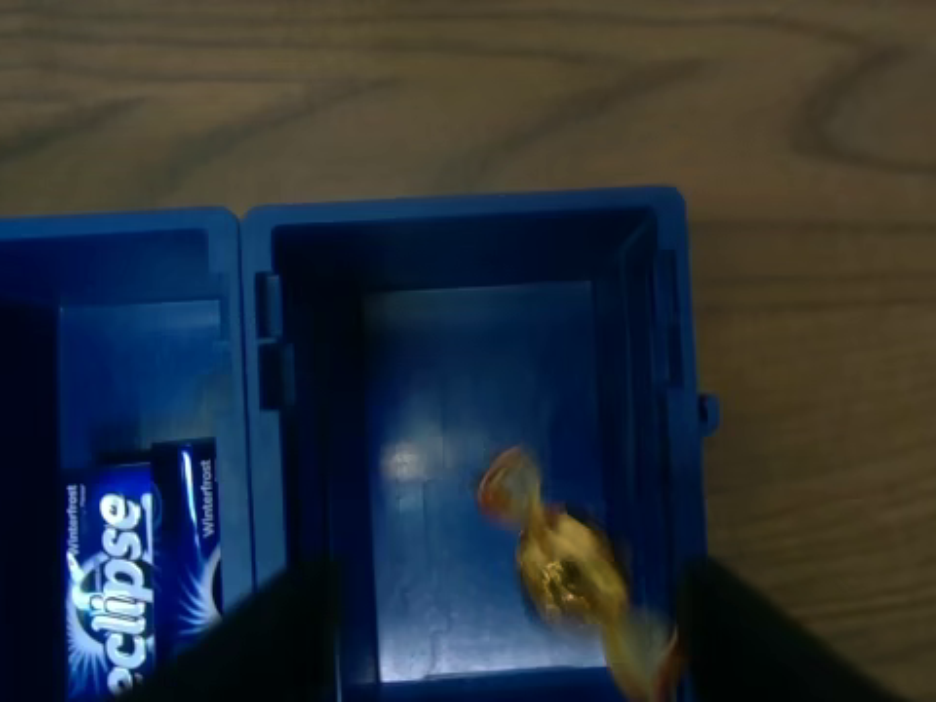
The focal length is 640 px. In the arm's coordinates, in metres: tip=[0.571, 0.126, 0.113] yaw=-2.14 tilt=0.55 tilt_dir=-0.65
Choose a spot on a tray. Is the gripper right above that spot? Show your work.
Tray: at (463, 201)
Spot straight below the gripper: (503, 466)
Error right in the image ≈ -0.012 m
Error up in the image ≈ 0.067 m
Image right, in the arm's axes = (cos(yaw), sin(yaw)) = (cos(-2.14), sin(-2.14)) = (-0.539, -0.842)
Image up, in the arm's axes = (-sin(yaw), cos(yaw)) = (0.842, -0.539)
Move = error right * image right + error up * image up = -0.012 * (-0.539, -0.842) + 0.067 * (0.842, -0.539) = (0.063, -0.026) m
New position = tip + move = (0.571, 0.126) + (0.063, -0.026) = (0.634, 0.100) m
Distance to move = sqrt(0.063^2 + (-0.026)^2) = 0.068 m
Lined up (within 0.02 m)? 0.068 >= 0.02, so no
